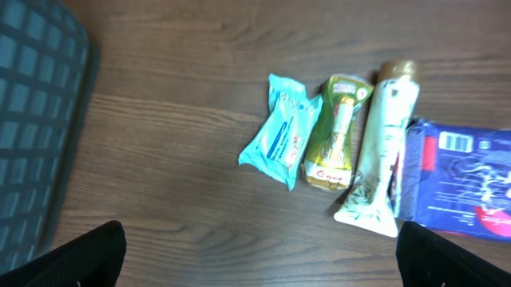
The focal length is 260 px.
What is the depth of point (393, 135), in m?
0.292
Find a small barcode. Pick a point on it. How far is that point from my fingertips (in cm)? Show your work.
Where the fingertips would meet: pixel (253, 235), depth ≈ 9.5 cm
Small barcode: pixel (453, 142), depth ≈ 28.2 cm
Ahead = object depth − fingertip depth = 28.2 − 9.5 = 18.7 cm
Right of the fingertips ≈ 21.7 cm
Down from the fingertips ≈ -3.6 cm
Total distance = √(ahead² + right² + down²) = √(18.7² + 21.7² + (-3.6)²) = 28.9 cm
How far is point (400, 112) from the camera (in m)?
0.294
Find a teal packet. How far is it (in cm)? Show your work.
Pixel: (274, 151)
Edge pixels: (265, 173), (299, 83)
Apparent span = √((299 − 265)² + (173 − 83)²) = 96 px
True span ≈ 12.4 cm
Distance = focal length × true span ÷ apparent span = 260 × 12.4 ÷ 96 = 33.6 cm
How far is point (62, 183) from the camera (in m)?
0.358
